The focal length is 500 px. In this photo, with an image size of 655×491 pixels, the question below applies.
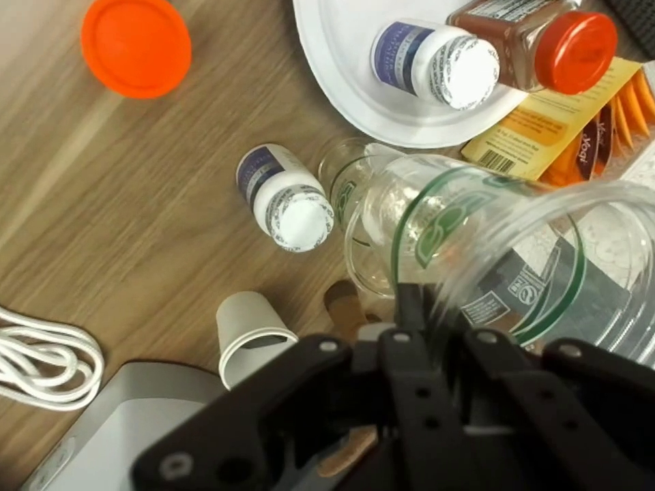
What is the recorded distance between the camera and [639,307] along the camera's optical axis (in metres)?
0.176

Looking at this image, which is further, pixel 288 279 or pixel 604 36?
pixel 288 279

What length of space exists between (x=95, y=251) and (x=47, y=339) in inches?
2.89

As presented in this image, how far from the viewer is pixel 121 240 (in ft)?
1.137

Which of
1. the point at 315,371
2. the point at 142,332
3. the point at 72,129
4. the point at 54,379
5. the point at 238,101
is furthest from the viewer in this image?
the point at 142,332

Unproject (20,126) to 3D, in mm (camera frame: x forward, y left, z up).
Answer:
(293, 179, 69)

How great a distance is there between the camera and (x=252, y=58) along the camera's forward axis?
32.0 centimetres

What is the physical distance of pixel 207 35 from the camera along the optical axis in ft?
1.000

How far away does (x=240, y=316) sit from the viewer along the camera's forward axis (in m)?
0.371

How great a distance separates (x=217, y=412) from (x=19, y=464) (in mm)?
410

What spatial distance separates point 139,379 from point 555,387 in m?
0.344

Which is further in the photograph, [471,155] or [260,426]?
[471,155]

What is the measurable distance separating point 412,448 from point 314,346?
44 millimetres

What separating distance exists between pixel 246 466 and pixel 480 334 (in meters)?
0.070

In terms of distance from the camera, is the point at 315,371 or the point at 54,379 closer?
the point at 315,371

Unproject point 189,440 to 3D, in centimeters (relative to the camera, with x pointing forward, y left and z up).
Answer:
(9.0, 2.5, -3.5)

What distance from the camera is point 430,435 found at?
0.085 meters

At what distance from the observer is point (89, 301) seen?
36.0 cm

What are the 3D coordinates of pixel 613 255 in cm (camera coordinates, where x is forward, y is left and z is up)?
(17.6, -10.1, -0.4)

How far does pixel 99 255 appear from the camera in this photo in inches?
13.65

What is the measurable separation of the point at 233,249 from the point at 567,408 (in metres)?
0.313

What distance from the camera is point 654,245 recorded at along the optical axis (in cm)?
16.6

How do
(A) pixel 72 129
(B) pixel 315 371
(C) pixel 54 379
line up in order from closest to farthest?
(B) pixel 315 371, (A) pixel 72 129, (C) pixel 54 379
